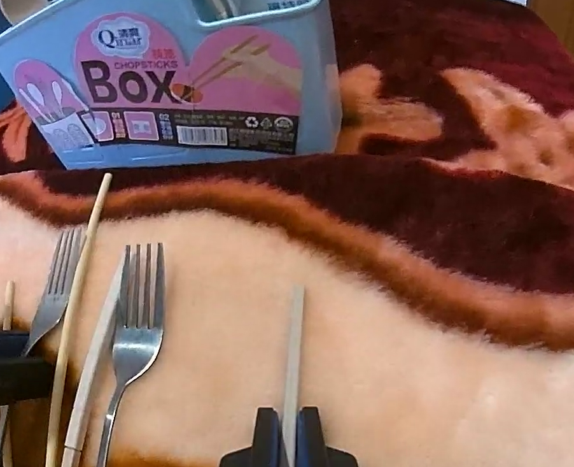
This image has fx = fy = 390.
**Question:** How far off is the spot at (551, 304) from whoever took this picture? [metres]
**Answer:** I'd say 0.121 metres.

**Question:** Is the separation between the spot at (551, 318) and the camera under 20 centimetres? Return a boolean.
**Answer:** True

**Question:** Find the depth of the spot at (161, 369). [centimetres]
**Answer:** Roughly 13.2 centimetres from the viewpoint.

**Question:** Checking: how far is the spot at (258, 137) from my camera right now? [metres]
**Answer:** 0.188 metres or so.

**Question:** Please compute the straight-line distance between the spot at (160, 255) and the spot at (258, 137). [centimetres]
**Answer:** It's about 7.6 centimetres.

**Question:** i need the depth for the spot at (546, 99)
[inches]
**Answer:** That's 7.9 inches.

